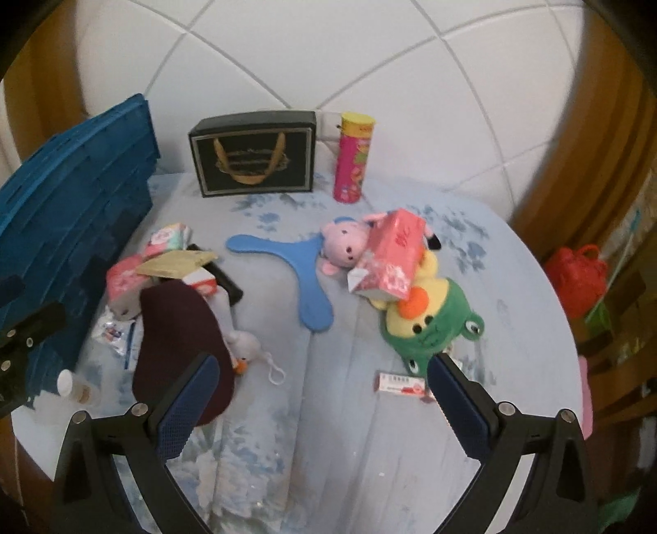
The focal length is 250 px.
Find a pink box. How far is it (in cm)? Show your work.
Location: (384, 271)
Endpoints: (365, 246), (417, 264)
Size in pixels = √((417 - 365)² + (264 - 246)²) = 55 px
Actual size ≈ 7.2 cm
Depth = focal length × actual size / size in pixels = 250 × 7.2 / 55 = 32.7 cm
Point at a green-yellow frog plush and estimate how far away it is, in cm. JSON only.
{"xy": [421, 325], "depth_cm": 30.6}
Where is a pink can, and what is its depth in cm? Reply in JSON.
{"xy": [357, 125], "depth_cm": 41.4}
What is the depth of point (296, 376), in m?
0.34
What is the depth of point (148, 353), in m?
0.29
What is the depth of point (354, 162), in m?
0.48
